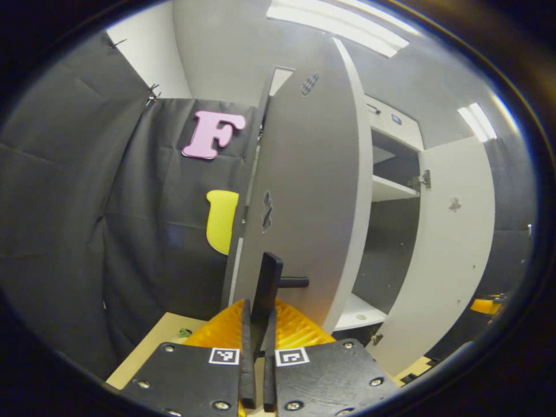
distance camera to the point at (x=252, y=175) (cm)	33.7
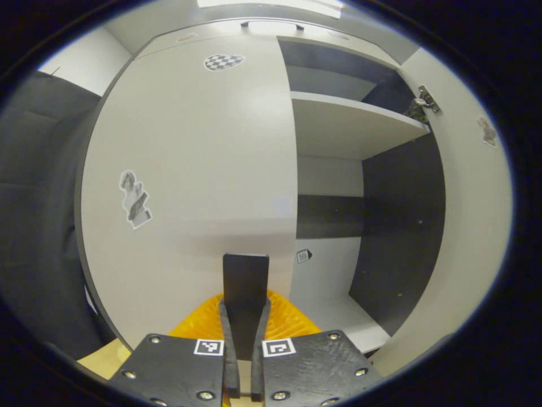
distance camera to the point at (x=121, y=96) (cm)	12.9
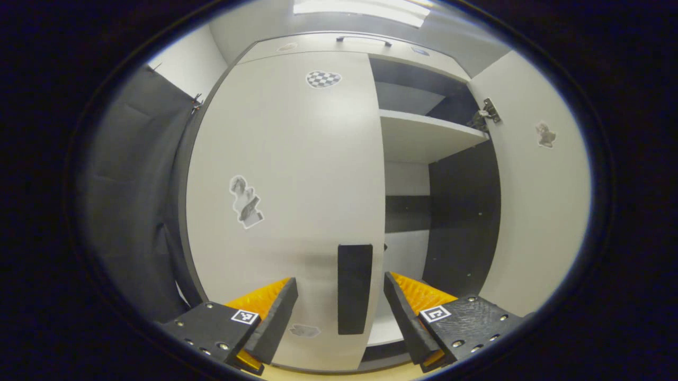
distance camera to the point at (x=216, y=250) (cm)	15.3
